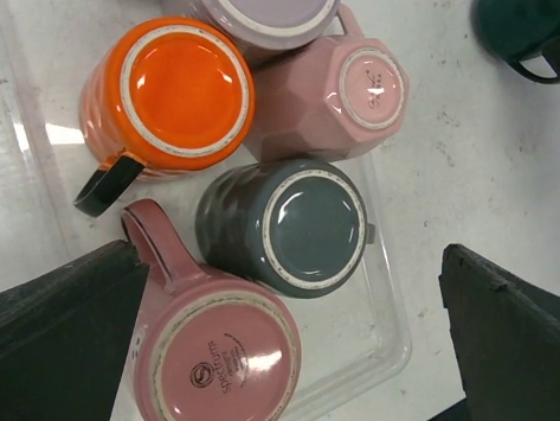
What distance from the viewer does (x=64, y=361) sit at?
0.11 metres

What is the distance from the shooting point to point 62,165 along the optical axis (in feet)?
1.07

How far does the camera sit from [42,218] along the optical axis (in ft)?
1.06

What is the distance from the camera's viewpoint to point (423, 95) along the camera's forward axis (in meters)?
0.46

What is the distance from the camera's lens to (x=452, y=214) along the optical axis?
0.47m

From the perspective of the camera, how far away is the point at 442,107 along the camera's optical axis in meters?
0.47

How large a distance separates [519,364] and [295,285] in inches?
8.27

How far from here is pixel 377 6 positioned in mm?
430

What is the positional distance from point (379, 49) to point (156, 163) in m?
0.14

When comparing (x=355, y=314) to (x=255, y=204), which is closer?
(x=255, y=204)

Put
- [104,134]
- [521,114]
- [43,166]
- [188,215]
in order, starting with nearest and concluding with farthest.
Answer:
1. [104,134]
2. [43,166]
3. [188,215]
4. [521,114]

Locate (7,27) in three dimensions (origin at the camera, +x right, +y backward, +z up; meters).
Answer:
(-0.163, -0.311, 0.110)

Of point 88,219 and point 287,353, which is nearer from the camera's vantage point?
point 287,353

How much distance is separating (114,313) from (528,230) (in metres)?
0.49

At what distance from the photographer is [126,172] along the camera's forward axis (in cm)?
27.1

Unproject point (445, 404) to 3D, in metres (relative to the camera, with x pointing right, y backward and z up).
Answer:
(0.156, -0.475, -0.182)

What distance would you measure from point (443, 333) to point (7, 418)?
440 mm

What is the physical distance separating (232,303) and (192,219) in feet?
0.41

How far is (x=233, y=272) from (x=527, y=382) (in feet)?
0.81

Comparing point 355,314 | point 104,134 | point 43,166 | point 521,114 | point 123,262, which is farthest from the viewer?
point 521,114

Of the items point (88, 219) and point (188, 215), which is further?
point (188, 215)

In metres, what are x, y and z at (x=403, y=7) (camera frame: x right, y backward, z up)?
(0.109, -0.443, 0.179)

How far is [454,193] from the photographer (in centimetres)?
47.5
